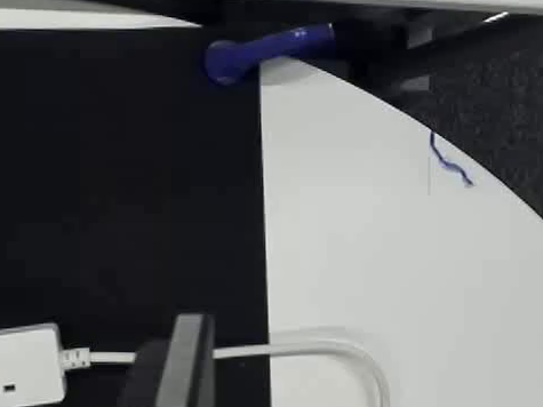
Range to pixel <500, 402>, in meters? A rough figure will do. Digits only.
0.59
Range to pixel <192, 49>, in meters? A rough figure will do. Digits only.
0.53
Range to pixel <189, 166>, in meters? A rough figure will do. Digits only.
0.54
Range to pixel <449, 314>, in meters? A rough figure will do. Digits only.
0.58
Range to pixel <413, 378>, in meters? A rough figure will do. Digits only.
0.57
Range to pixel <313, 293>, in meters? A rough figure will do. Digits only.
0.56
